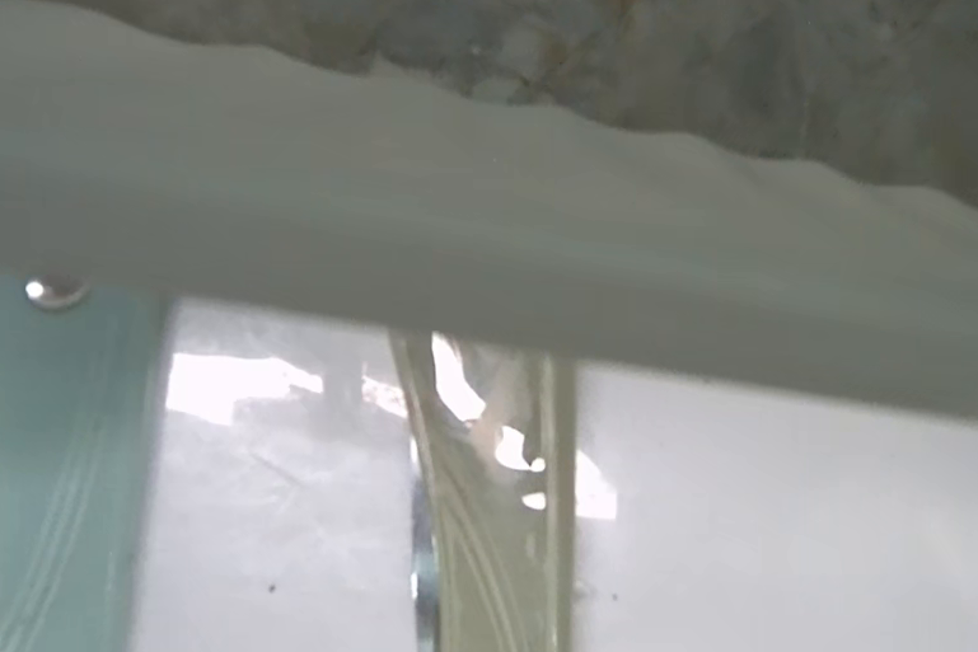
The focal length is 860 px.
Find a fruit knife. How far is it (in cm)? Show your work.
Pixel: (505, 575)
Edges: (415, 567), (574, 563)
Span in pixels = sqrt((574 - 415)^2 + (567 - 563)^2) = 159 px
Actual span ≈ 2.4 cm
Distance from the camera = focal length * actual span / span in pixels = 860 * 2.4 / 159 = 13.0 cm
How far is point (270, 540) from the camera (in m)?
0.12
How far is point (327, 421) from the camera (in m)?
0.12
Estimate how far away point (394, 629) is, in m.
0.13
